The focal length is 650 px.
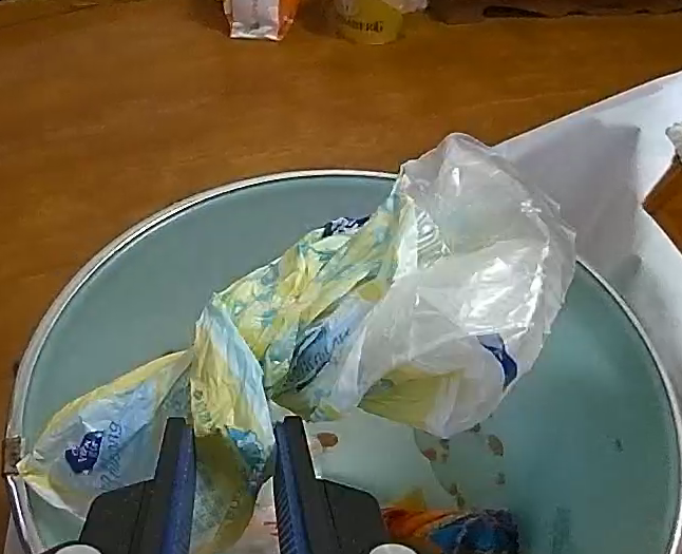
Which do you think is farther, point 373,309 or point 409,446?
point 409,446

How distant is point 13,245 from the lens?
3.491ft

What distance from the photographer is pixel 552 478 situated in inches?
11.00

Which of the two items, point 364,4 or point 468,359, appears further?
point 364,4

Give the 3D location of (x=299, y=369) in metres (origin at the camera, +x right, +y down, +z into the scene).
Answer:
(-0.007, 0.016, 0.112)

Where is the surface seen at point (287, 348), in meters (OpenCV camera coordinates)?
(-0.009, 0.013, 0.117)

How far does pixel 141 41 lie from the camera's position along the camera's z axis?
157.8cm

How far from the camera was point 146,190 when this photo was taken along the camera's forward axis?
1193 mm

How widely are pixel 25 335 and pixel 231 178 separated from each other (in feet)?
1.652

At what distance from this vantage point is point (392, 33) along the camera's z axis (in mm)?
1627

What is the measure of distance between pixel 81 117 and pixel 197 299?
1224mm

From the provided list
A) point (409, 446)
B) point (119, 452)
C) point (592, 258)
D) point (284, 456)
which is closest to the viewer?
point (284, 456)

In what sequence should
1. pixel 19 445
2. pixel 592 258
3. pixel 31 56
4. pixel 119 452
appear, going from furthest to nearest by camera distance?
1. pixel 31 56
2. pixel 592 258
3. pixel 19 445
4. pixel 119 452

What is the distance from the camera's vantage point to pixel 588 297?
0.247 meters

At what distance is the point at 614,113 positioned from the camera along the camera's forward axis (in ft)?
1.173

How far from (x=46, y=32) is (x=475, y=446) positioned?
1734mm

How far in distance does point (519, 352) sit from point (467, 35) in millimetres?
1811

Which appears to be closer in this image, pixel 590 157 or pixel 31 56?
pixel 590 157

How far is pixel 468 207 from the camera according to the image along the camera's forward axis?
0.412ft

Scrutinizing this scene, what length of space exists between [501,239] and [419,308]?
0.022 meters

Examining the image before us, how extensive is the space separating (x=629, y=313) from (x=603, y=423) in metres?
0.045

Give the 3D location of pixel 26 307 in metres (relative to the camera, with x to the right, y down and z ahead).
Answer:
(-0.511, 0.051, 0.978)

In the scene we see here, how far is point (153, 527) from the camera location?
0.085 m
